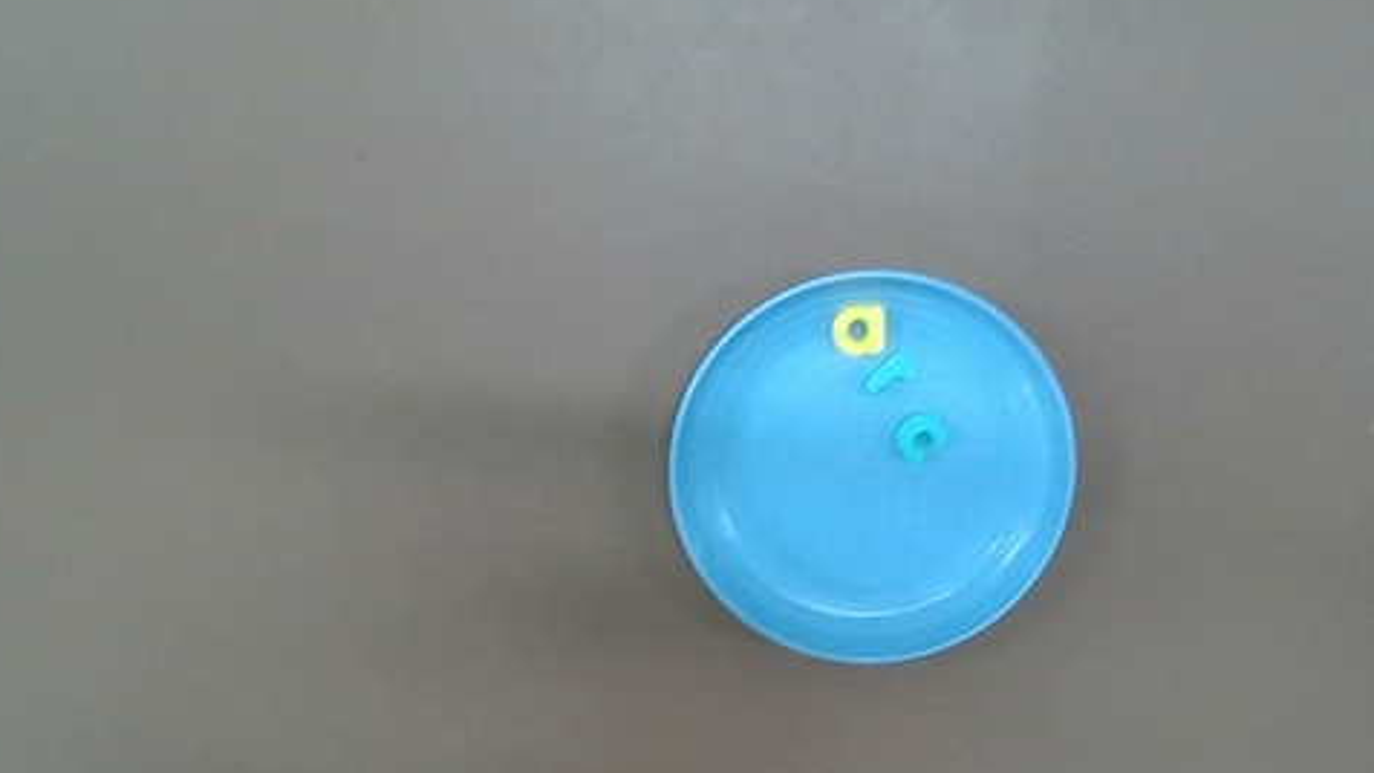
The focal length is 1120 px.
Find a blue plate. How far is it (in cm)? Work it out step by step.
Position in the image: (873, 445)
Opposite edges: (671, 467), (1075, 467)
Size in the image = 1075 - 671 = 404 px
Physical size: about 19.7 cm
Distance = focal length * physical size / size in the image = 1120 * 19.7 / 404 = 54.6 cm
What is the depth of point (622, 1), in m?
0.52
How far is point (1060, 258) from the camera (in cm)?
54.1
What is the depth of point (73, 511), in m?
0.60
